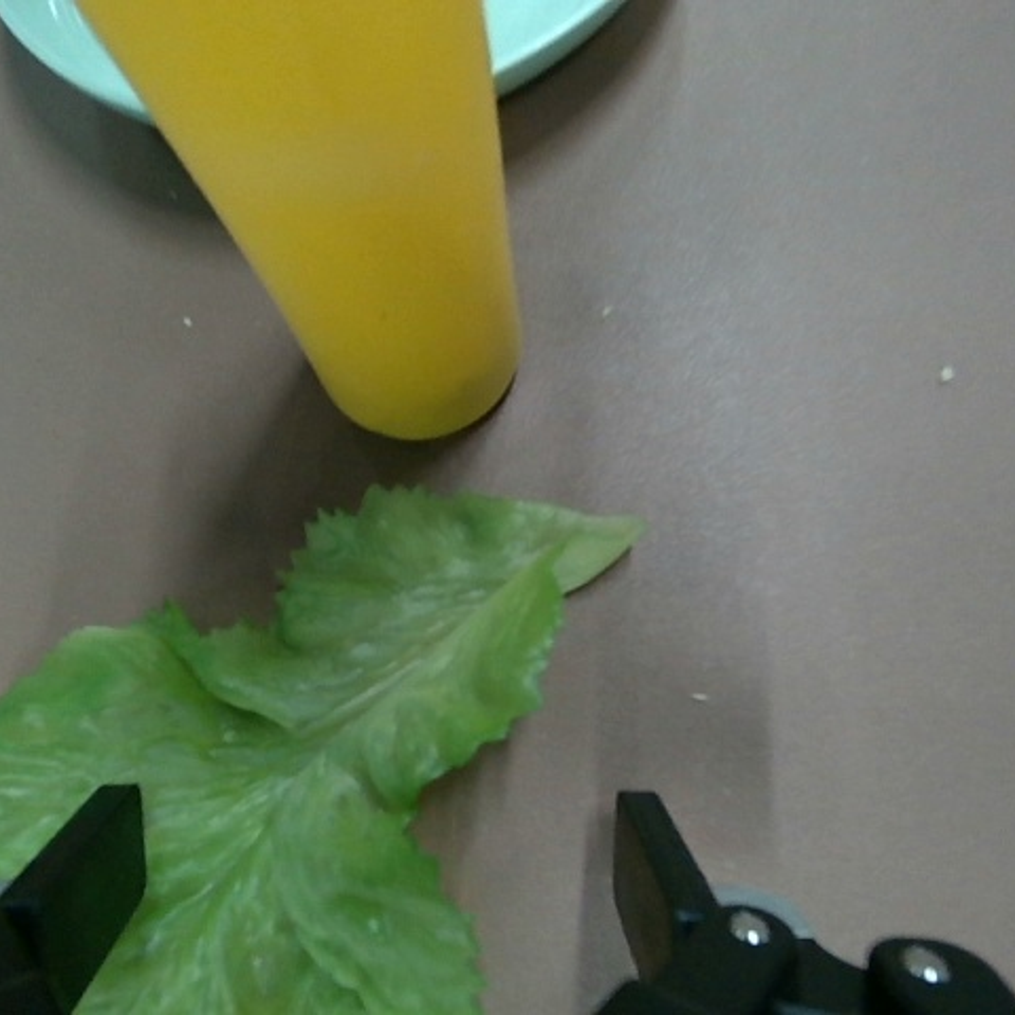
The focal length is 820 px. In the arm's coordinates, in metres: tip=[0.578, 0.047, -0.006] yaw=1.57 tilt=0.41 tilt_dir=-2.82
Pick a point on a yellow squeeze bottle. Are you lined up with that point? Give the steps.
Yellow squeeze bottle: pixel (330, 121)
Where the gripper would land: (387, 809)
Offset right in the picture ≈ 0.013 m (as if seen from straight overhead; perspective puts the point's pixel left of the landing spot)
Offset up in the picture ≈ 0.081 m
Picture right, in the arm's axes = (cos(yaw), sin(yaw)) = (cos(1.57), sin(1.57)) = (0.001, 1.000)
Picture up, in the arm's axes = (-sin(yaw), cos(yaw)) = (-1.000, 0.001)
Move = offset right × picture right + offset up × picture up = 0.013 × (0.001, 1.000) + 0.081 × (-1.000, 0.001) = (-0.081, 0.013) m
New position = tip + move = (0.578, 0.047) + (-0.081, 0.013) = (0.497, 0.060) m
Distance to move = √((-0.081)² + 0.013²) = 0.082 m
Lined up (within 0.02 m)? 0.082 ≥ 0.02, so no
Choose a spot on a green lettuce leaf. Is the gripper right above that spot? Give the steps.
Green lettuce leaf: pixel (282, 745)
Where the gripper would land: (387, 809)
Offset right in the picture ≈ -0.019 m
Offset up in the picture ≈ 0.013 m
Picture right, in the arm's axes = (cos(yaw), sin(yaw)) = (cos(1.57), sin(1.57)) = (0.001, 1.000)
Picture up, in the arm's axes = (-sin(yaw), cos(yaw)) = (-1.000, 0.001)
Move = offset right × picture right + offset up × picture up = -0.019 × (0.001, 1.000) + 0.013 × (-1.000, 0.001) = (-0.013, -0.019) m
New position = tip + move = (0.578, 0.047) + (-0.013, -0.019) = (0.565, 0.028) m
Distance to move = √((-0.013)² + (-0.019)²) = 0.023 m
Lined up (within 0.02 m)? 0.023 ≥ 0.02, so no
